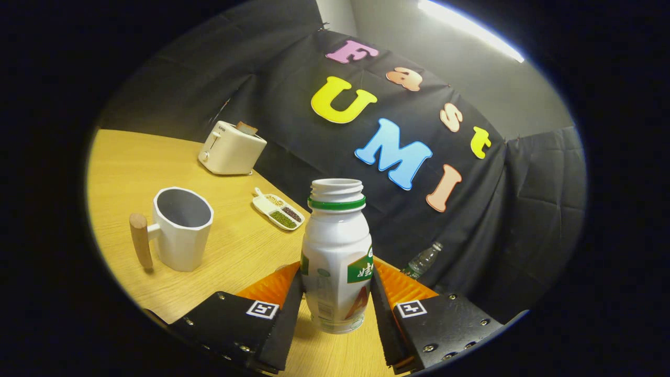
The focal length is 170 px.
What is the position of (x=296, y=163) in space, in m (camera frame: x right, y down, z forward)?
(-0.227, -0.195, 0.877)

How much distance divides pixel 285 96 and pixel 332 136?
0.442 meters

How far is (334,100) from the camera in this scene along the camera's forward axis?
33.06 inches

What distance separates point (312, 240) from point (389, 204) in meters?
0.820

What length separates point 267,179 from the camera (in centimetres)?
89.6

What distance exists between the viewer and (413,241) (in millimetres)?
883

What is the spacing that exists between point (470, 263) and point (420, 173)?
651 millimetres

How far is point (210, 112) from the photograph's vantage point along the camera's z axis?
2.414ft

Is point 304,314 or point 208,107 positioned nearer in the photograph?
point 304,314

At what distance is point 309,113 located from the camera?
849 millimetres

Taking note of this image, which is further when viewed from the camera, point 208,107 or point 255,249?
point 208,107

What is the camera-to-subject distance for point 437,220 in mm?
870

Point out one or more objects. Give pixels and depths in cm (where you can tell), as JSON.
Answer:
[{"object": "white faceted cup", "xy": [180, 228]}, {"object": "clear plastic bottle", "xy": [422, 260]}, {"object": "white juice bottle", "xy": [336, 256], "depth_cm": 9.9}, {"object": "wooden table", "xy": [230, 256], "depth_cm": 25.2}, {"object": "white toaster", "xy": [231, 148], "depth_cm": 48.3}]

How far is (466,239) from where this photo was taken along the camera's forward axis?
30.38 inches

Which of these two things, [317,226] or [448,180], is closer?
[317,226]

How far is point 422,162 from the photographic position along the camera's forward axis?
2.791 ft

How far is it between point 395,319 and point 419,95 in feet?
3.912

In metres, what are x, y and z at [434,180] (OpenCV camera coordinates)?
(0.533, -0.092, 0.856)
